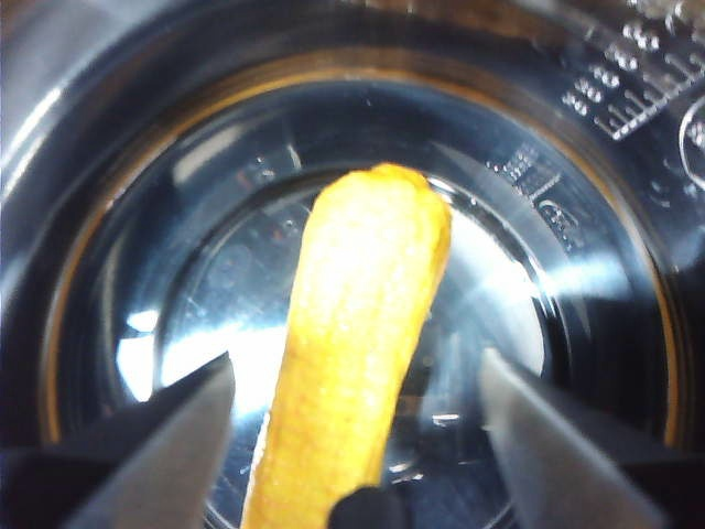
How far does the camera sit from the shiny steel pot at pixel column 109, row 132? Report lengths in cm. Roughly is fine. Answer in JSON. Answer: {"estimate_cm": 13}
distance camera point column 613, row 155
Report lengths in cm. Roughly is fine. Answer in JSON. Answer: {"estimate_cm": 14}
In the actual world, the corn at pixel column 365, row 365 is how far from point column 354, row 115? Report lengths in cm. Roughly is fine. Answer in JSON. Answer: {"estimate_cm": 8}
If you stretched a string from point column 83, row 24 straight to the shiny steel pot at pixel column 109, row 132, how long would it be? Report lengths in cm. Roughly is fine. Answer in JSON. Answer: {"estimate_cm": 3}
